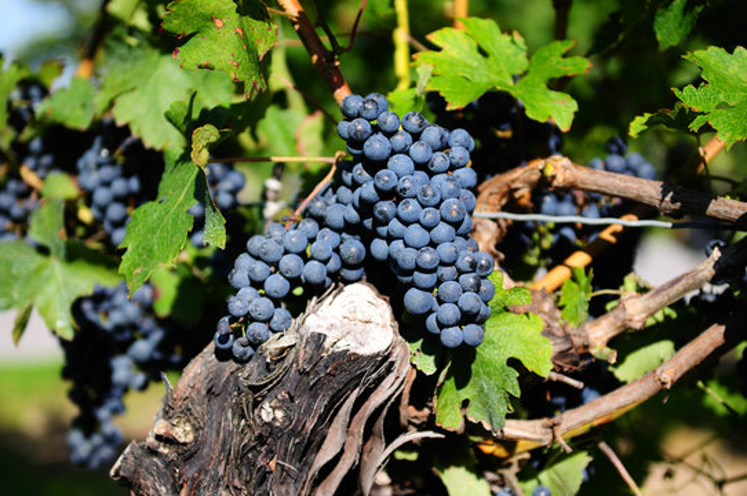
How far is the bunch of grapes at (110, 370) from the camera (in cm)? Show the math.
Edges: (99, 286), (97, 468)
Actual span ≈ 12.2 cm
Apparent span = √((99 - 97)² + (468 - 286)²) = 182 px
Focal length ≈ 1560 px
Distance = focal length × actual span / apparent span = 1560 × 12.2 / 182 = 104.6 cm
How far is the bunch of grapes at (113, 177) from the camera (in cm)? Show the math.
Edges: (161, 155), (105, 238)
Actual span ≈ 6.5 cm
Apparent span = √((161 - 105)² + (238 - 155)²) = 100 px
Distance = focal length × actual span / apparent span = 1560 × 6.5 / 100 = 101.4 cm
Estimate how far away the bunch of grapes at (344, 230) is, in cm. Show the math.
Edges: (233, 262), (492, 262)
Actual span ≈ 13.8 cm
Apparent span = 492 - 233 = 259 px
Distance = focal length × actual span / apparent span = 1560 × 13.8 / 259 = 83.1 cm
